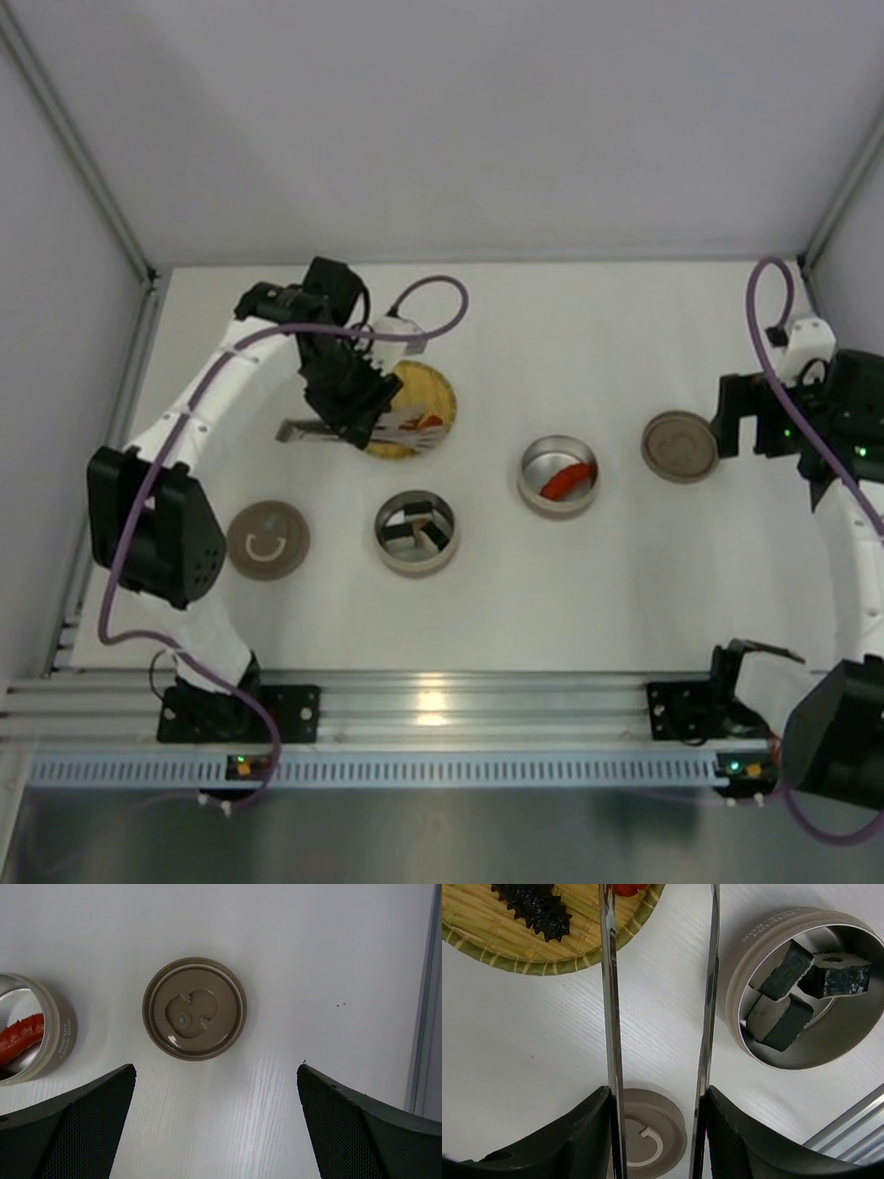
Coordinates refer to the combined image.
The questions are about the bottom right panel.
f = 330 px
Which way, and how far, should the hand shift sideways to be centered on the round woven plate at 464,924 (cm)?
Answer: left by 12.9
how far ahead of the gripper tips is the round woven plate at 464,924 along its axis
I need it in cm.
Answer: 12.2
